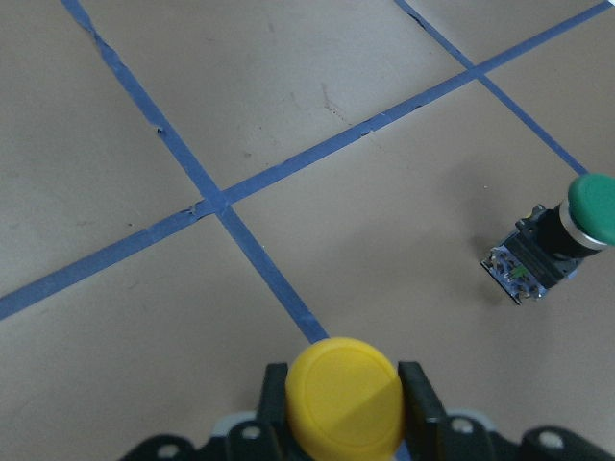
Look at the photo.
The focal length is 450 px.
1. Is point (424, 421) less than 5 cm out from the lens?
No
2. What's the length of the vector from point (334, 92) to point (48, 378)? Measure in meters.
0.239 m
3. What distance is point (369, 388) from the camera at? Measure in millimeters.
140 mm
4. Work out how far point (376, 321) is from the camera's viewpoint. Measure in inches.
9.3 in
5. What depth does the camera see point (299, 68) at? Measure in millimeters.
316 mm
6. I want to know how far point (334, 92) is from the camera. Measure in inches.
12.3 in
